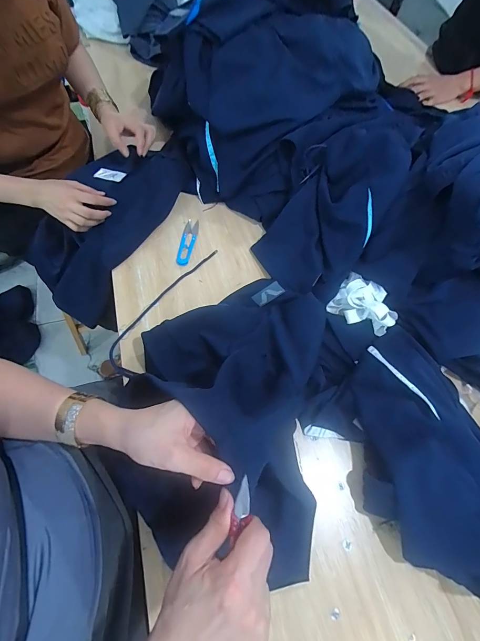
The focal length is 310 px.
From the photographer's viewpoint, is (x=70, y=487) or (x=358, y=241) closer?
(x=70, y=487)

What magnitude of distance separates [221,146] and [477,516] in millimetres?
685

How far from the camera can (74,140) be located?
0.670 metres

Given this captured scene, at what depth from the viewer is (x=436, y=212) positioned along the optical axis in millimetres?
480

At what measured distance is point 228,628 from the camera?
255mm

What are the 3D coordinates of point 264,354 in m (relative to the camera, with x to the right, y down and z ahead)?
(0.035, 0.048, 0.488)

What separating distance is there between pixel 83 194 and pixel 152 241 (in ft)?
0.492

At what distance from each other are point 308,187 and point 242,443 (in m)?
0.481

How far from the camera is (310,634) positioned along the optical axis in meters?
0.409

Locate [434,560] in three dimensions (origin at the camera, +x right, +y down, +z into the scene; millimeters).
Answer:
(224, 276, 412)

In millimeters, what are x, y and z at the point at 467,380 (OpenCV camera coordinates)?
(371, 94, 558)

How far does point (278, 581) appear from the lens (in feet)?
1.346

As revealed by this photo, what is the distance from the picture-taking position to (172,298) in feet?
1.867

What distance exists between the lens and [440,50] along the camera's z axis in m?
0.988

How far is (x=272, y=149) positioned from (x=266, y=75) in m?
0.156

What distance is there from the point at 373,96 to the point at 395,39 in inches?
32.01

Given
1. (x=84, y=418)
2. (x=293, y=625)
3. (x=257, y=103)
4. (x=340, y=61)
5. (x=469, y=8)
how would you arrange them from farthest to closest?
1. (x=469, y=8)
2. (x=257, y=103)
3. (x=340, y=61)
4. (x=293, y=625)
5. (x=84, y=418)

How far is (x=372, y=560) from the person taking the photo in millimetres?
448

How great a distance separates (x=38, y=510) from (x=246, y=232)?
1.789ft

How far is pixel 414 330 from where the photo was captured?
57.5 cm

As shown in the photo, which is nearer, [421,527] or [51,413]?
[51,413]

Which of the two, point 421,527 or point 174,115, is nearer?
point 421,527

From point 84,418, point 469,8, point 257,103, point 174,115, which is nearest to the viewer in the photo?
point 84,418
